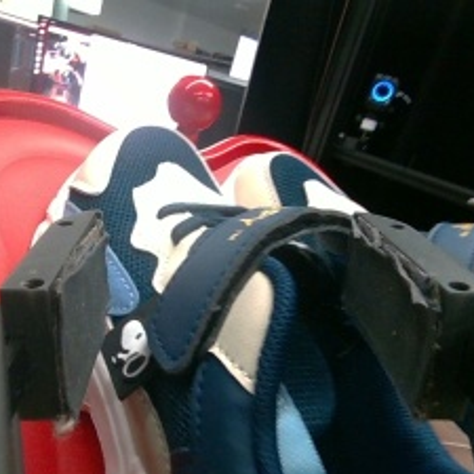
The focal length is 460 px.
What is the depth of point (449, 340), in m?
0.076
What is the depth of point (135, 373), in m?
0.105
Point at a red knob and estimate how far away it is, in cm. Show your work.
Position in the image: (196, 100)
Edges: (175, 85), (211, 121)
Size in pixels = √((211 - 175)² + (121 - 85)²) = 51 px
True size ≈ 2.8 cm
Depth = focal length × true size / size in pixels = 460 × 2.8 / 51 = 25.3 cm
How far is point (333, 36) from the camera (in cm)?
127.7
